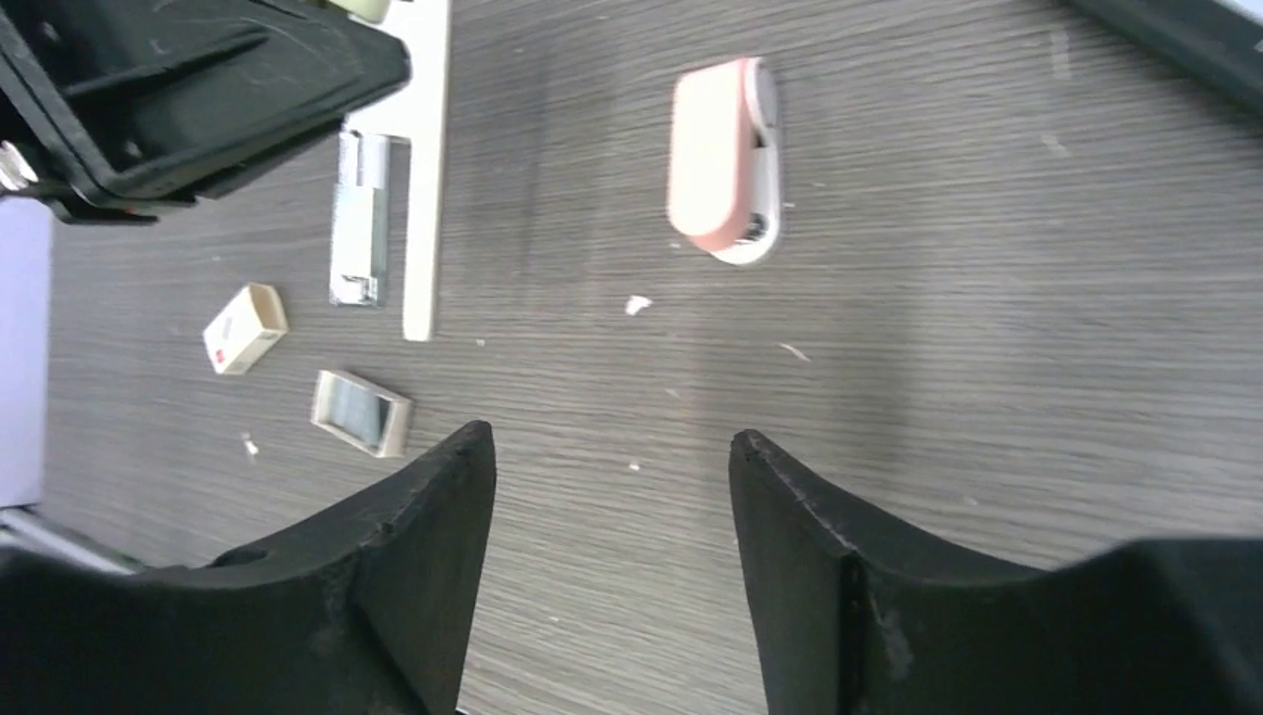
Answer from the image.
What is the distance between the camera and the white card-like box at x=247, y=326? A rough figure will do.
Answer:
The depth is 36 cm.
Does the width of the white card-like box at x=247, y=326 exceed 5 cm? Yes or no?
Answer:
No.
